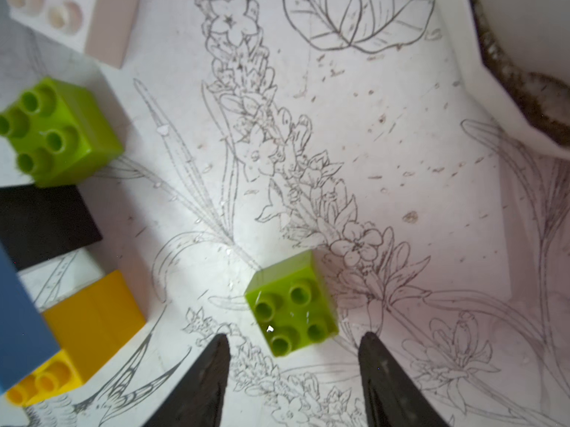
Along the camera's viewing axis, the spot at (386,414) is 7.4 cm out.
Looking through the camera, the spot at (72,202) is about 12.7 cm away.
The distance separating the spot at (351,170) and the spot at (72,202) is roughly 13.6 cm.
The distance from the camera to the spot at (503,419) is 12.6 cm.
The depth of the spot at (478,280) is 11.4 cm.
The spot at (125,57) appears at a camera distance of 11.5 cm.
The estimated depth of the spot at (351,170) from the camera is 11.2 cm.
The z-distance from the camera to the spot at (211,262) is 12.9 cm.
